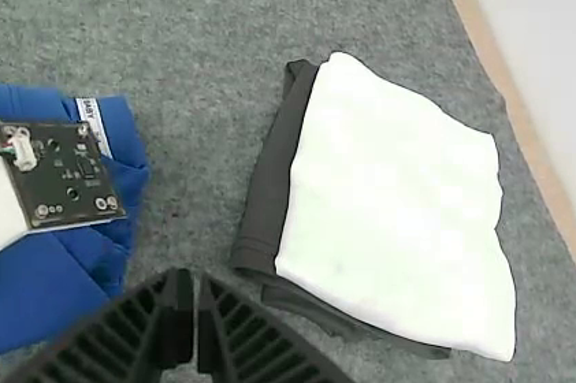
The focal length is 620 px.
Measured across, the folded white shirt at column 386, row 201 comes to 138 mm.
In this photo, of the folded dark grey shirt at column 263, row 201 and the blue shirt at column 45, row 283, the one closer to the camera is the blue shirt.
